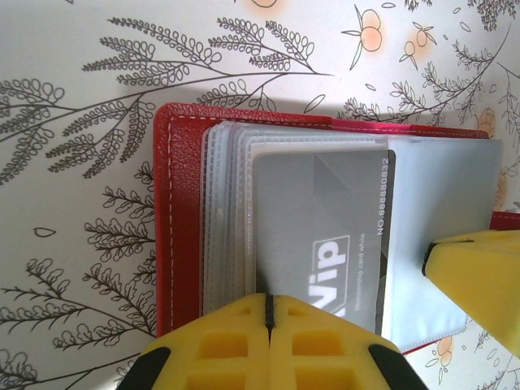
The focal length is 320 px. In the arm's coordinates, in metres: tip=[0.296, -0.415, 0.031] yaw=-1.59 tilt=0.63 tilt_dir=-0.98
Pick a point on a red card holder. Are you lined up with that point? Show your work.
Red card holder: pixel (181, 125)
Going straight down, the gripper lands at: (247, 294)
Gap right in the image ~ -0.022 m
Gap up in the image ~ 0.055 m
Image right, in the arm's axes = (cos(yaw), sin(yaw)) = (cos(-1.59), sin(-1.59)) = (-0.019, -1.000)
Image up, in the arm's axes = (-sin(yaw), cos(yaw)) = (1.000, -0.019)
Move = gap right * image right + gap up * image up = -0.022 * (-0.019, -1.000) + 0.055 * (1.000, -0.019) = (0.055, 0.021) m
Goal = tip + move = (0.296, -0.415) + (0.055, 0.021) = (0.351, -0.394) m
Length of the move = sqrt(0.055**2 + 0.021**2) = 0.059 m
Lined up (within 0.02 m)? 0.059 >= 0.02, so no
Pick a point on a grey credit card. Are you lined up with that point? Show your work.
Grey credit card: pixel (323, 203)
Going straight down, the gripper lands at: (247, 294)
Gap right in the image ~ 0.019 m
Gap up in the image ~ 0.031 m
Image right, in the arm's axes = (cos(yaw), sin(yaw)) = (cos(-1.59), sin(-1.59)) = (-0.019, -1.000)
Image up, in the arm's axes = (-sin(yaw), cos(yaw)) = (1.000, -0.019)
Move = gap right * image right + gap up * image up = 0.019 * (-0.019, -1.000) + 0.031 * (1.000, -0.019) = (0.031, -0.020) m
Goal = tip + move = (0.296, -0.415) + (0.031, -0.020) = (0.327, -0.435) m
Length of the move = sqrt(0.031**2 + (-0.020)**2) = 0.037 m
Lined up (within 0.02 m)? 0.037 >= 0.02, so no
